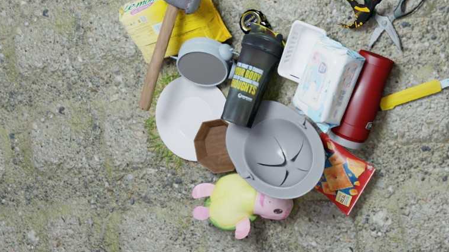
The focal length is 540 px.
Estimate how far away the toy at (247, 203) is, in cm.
124.5
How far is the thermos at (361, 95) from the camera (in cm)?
114.8
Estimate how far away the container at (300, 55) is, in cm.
119.7
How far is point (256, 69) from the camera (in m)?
1.144
